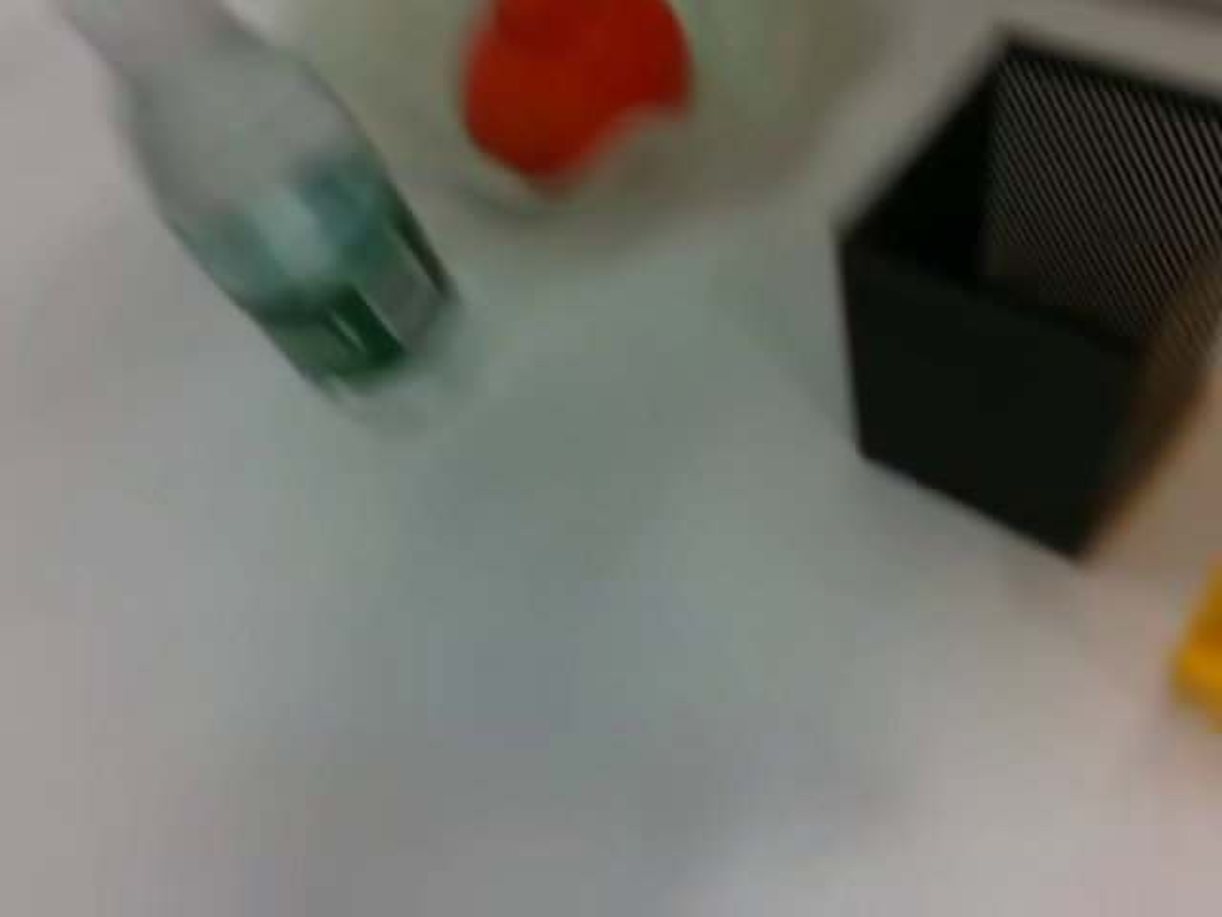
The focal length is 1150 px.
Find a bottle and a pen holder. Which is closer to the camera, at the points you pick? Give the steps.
Bottle: pixel (287, 222), depth: about 31.3 cm
Pen holder: pixel (1024, 352), depth: about 24.5 cm
Depths: 24.5 < 31.3
Closer to the camera: pen holder
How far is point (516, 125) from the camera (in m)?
0.39
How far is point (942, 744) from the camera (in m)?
0.30
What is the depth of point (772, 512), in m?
0.34
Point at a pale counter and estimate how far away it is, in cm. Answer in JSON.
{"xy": [571, 669], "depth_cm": 33.4}
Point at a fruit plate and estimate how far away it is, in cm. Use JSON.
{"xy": [804, 86], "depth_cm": 42.2}
